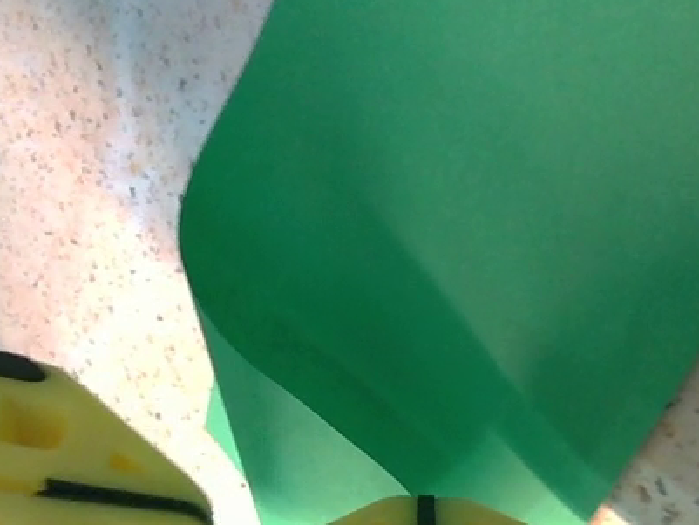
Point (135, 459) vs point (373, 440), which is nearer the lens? point (135, 459)
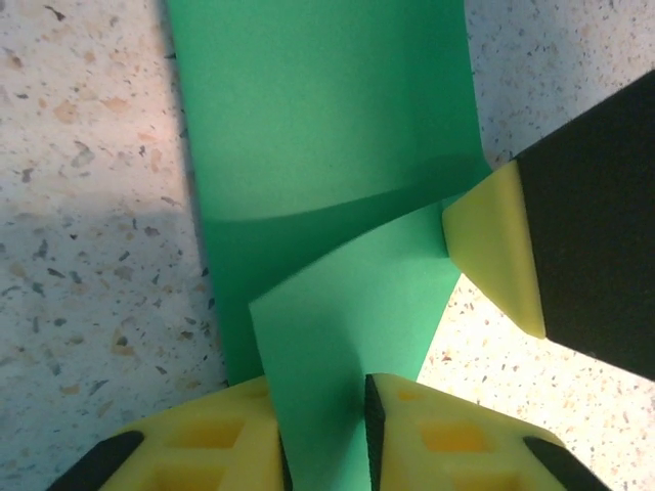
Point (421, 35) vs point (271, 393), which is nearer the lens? point (271, 393)
